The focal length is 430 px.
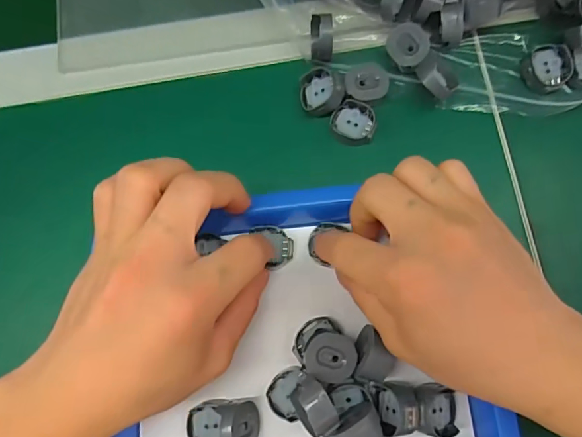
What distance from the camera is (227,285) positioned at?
19.3 cm

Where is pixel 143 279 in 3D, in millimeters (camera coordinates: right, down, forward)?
(-59, 24, 179)

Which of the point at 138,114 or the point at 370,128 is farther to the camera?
the point at 138,114

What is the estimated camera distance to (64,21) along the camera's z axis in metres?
0.305

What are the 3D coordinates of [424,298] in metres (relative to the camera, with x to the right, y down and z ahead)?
(0.055, 0.033, 0.175)

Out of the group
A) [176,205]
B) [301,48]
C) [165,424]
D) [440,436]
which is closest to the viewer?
[176,205]

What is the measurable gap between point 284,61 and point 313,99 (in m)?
0.034

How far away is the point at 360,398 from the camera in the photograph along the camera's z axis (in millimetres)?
233

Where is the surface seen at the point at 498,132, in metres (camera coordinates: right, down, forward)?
(0.134, -0.055, 0.273)

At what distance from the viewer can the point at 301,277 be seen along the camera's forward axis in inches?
10.34

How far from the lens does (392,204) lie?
19.9cm

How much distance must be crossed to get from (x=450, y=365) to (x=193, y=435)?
14.5 centimetres

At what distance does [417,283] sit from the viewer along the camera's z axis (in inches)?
6.88

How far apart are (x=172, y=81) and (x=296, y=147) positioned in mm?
98

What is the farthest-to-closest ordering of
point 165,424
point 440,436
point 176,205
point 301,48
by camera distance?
point 301,48
point 165,424
point 440,436
point 176,205

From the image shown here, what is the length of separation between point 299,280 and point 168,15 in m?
0.202

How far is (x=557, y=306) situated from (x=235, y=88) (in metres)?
0.226

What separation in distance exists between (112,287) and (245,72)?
17.1 cm

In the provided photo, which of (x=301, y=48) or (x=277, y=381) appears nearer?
(x=277, y=381)

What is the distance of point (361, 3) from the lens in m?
0.287

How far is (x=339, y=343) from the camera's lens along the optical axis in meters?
0.229

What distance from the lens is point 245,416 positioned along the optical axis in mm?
232

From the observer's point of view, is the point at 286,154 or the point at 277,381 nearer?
the point at 277,381
